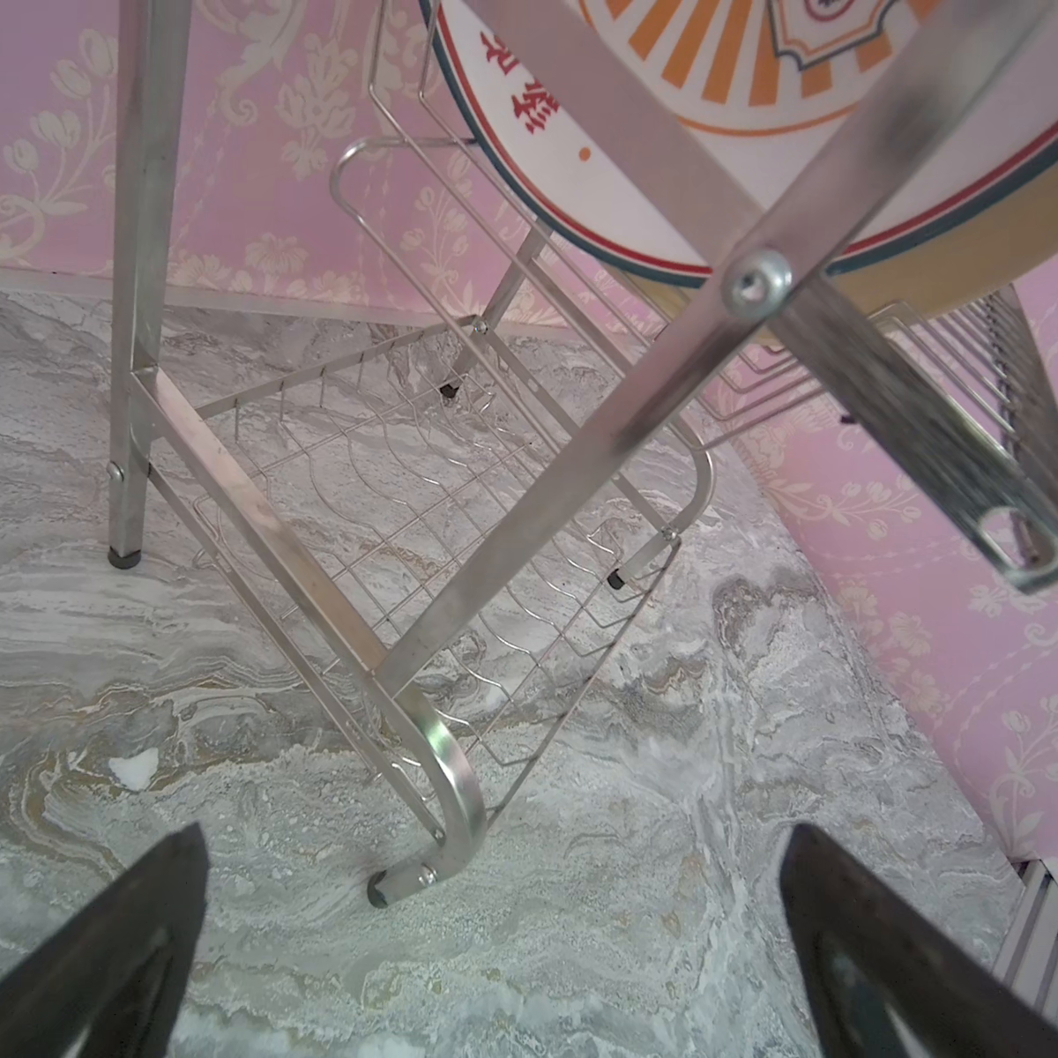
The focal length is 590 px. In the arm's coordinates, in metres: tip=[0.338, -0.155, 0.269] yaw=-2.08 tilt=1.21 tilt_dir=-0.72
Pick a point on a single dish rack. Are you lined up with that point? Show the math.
Single dish rack: at (145, 230)
Spot straight below the gripper: (219, 975)
Gap right in the image ≈ -0.105 m
Gap up in the image ≈ 0.172 m
Image right, in the arm's axes = (cos(yaw), sin(yaw)) = (cos(-2.08), sin(-2.08)) = (-0.487, -0.873)
Image up, in the arm's axes = (-sin(yaw), cos(yaw)) = (0.873, -0.487)
Move = gap right * image right + gap up * image up = -0.105 * (-0.487, -0.873) + 0.172 * (0.873, -0.487) = (0.201, 0.008) m
Goal = tip + move = (0.338, -0.155) + (0.201, 0.008) = (0.539, -0.147) m
Distance to move = sqrt(0.201^2 + 0.008^2) = 0.201 m
Lined up (within 0.02 m)? 0.201 >= 0.02, so no
